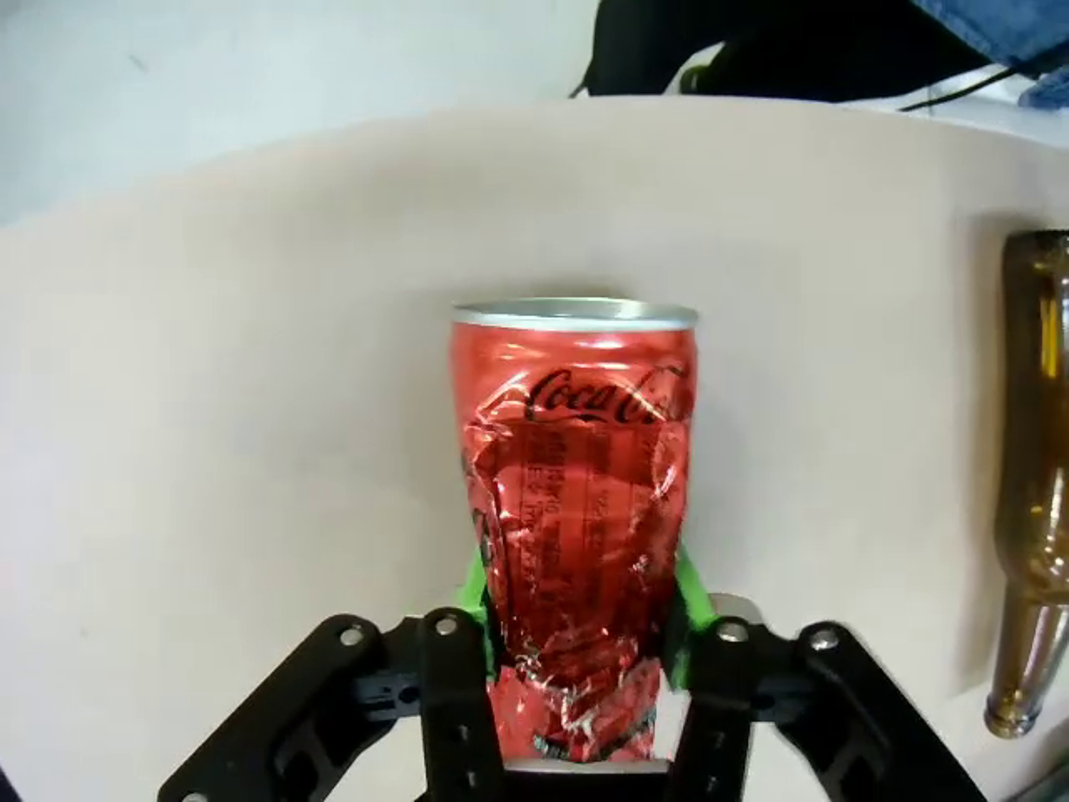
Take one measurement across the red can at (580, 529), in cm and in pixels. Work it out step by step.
True size ≈ 4.1 cm
Edge pixels: (476, 529), (678, 529)
Size in pixels = 678 - 476 = 202 px
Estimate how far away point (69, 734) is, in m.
0.169
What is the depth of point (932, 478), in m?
0.156
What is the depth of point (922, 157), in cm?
13.4
